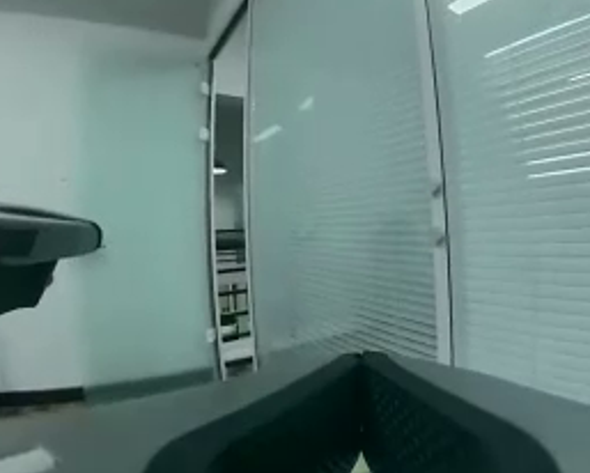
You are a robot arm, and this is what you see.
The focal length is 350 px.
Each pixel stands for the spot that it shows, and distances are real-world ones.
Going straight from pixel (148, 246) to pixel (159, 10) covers 1.67 m.
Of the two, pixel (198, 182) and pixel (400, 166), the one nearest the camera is pixel (400, 166).
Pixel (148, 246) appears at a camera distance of 2.26 m.
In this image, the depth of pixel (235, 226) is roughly 2.62 m.
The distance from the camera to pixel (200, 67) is 2.34 m.
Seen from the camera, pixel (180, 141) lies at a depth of 2.31 m.
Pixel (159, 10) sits 2.19 m from the camera.
